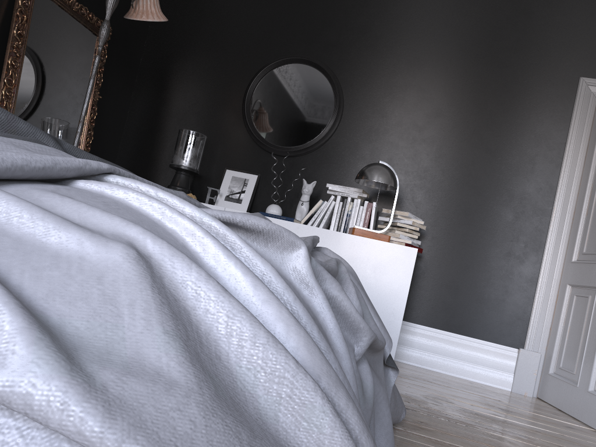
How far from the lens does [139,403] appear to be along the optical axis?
48 cm

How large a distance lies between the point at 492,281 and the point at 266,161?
216 cm

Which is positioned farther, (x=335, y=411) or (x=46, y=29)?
(x=46, y=29)

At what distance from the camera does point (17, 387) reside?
423 mm

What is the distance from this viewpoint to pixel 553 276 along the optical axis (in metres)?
4.00

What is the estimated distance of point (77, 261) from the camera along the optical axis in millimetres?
584

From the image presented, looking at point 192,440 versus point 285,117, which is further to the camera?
point 285,117

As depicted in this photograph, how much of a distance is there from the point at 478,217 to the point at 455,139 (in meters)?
0.67

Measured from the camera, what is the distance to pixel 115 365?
50 cm

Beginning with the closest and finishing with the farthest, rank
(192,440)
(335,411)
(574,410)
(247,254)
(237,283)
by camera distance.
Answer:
1. (192,440)
2. (335,411)
3. (237,283)
4. (247,254)
5. (574,410)

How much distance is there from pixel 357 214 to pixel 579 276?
1676 mm

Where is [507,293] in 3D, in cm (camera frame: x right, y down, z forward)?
(165, 47, 407)

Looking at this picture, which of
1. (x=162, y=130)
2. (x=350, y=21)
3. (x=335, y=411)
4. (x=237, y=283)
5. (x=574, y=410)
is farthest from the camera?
(x=162, y=130)

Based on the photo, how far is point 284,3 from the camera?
4.72 meters

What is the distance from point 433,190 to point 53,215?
12.9 ft

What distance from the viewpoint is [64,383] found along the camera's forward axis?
0.44m

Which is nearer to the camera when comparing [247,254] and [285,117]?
[247,254]

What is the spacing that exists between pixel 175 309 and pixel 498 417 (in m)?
2.86

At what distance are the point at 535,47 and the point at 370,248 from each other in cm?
221

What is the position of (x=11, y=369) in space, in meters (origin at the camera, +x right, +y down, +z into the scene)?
(-0.24, 0.11, 0.43)

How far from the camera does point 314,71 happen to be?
15.0ft

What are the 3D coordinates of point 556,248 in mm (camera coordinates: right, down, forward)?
(2009, 117, 4016)

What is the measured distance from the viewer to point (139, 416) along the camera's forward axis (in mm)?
464
